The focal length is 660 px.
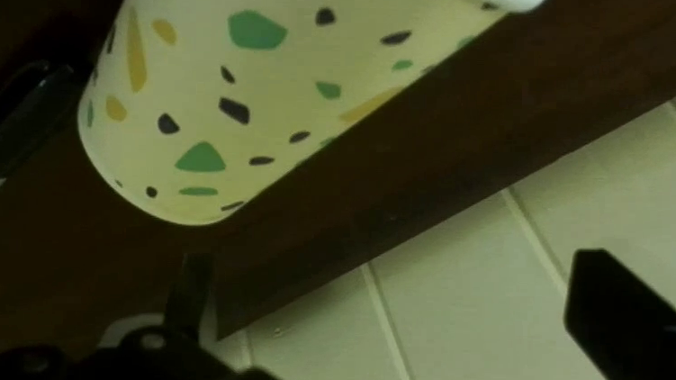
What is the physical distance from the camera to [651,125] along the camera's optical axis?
1.053ft

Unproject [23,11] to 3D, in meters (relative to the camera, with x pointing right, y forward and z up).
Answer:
(-0.096, 0.193, 0.055)

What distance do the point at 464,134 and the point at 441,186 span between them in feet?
0.107

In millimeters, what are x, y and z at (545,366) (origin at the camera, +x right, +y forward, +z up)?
(87, 291, -75)

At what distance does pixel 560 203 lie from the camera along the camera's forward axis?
325 mm

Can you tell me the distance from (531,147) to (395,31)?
0.637ft

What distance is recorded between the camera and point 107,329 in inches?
12.84

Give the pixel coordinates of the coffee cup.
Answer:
(277, 57)

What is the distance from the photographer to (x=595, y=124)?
1.028ft

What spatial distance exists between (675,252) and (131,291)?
239mm

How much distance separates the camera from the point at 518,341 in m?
0.301

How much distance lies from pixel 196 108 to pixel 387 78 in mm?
45

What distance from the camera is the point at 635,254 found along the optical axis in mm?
296

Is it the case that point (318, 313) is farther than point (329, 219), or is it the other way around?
point (318, 313)

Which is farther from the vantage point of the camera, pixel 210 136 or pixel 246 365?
pixel 246 365

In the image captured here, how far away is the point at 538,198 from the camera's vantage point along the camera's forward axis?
0.330 metres

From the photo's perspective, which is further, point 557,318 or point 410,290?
point 410,290

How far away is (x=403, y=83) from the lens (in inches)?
6.16
